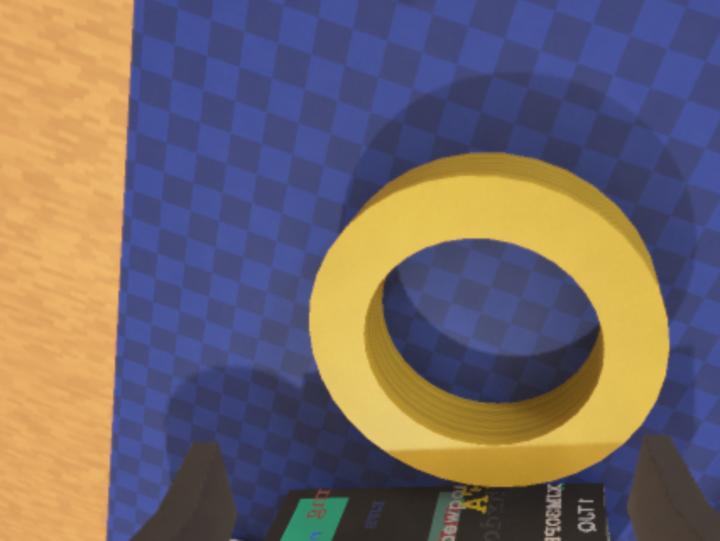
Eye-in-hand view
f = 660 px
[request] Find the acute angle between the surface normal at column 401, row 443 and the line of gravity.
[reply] 0°
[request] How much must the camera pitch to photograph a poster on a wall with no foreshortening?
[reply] 60°
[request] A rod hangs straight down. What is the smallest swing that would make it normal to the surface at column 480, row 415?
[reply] 90°
